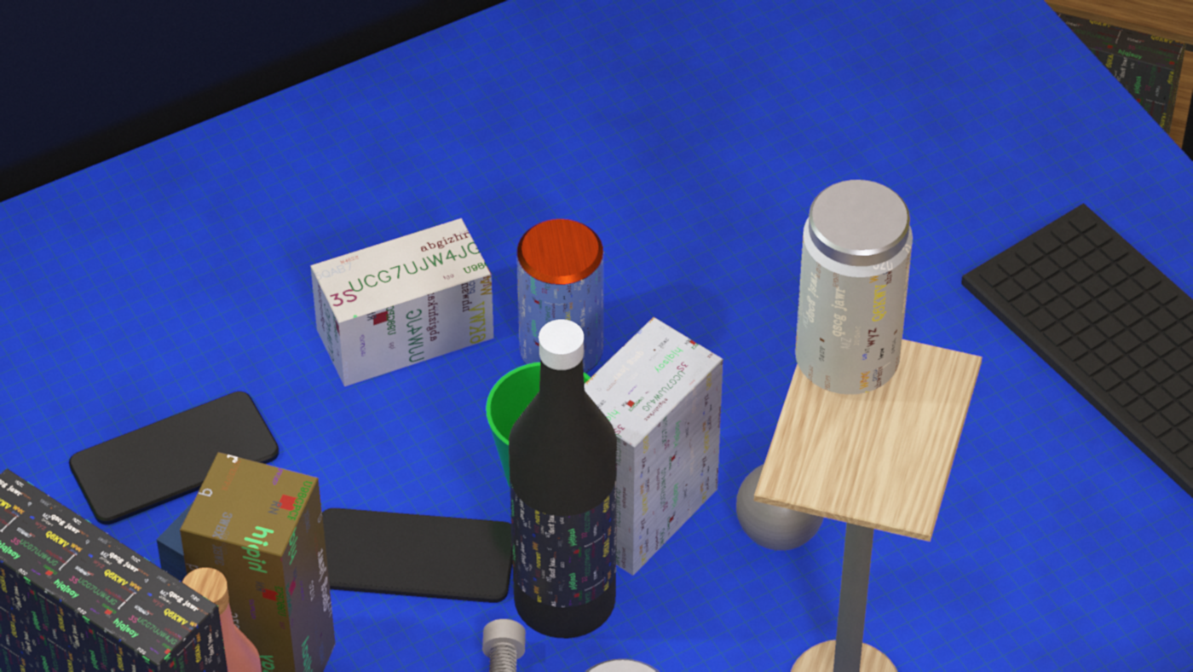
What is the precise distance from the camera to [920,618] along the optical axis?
2.550 metres

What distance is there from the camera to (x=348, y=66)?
114.71 inches

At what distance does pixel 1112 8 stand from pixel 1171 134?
0.319 m

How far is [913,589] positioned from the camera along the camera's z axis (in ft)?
8.421

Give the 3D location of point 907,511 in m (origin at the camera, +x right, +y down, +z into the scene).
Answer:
(0.200, 0.113, 2.224)

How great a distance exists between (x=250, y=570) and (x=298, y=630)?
0.270 ft

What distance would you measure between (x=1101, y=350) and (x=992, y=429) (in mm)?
111

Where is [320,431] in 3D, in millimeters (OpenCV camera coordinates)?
(-213, 74, 2663)

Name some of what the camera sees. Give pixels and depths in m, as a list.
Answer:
- jar [853, 286]: 2.195 m

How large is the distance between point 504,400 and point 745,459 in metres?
0.194

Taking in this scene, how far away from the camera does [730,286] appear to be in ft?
9.046

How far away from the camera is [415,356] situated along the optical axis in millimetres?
2699

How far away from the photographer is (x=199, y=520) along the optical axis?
2.356 m

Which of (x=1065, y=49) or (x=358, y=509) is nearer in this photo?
(x=358, y=509)

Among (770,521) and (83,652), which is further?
(770,521)

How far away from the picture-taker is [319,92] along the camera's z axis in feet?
9.497

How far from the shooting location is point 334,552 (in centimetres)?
257.9
